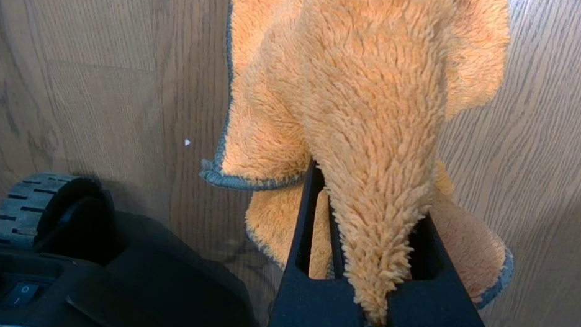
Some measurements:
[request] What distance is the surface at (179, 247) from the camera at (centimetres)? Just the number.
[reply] 52.8
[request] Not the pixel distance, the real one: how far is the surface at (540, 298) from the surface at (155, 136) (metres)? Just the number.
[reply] 0.493
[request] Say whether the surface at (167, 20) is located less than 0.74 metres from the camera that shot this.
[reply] Yes.
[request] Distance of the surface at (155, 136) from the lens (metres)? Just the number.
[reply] 0.457
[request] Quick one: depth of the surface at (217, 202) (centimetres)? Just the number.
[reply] 48.5
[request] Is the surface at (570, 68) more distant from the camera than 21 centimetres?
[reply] Yes.
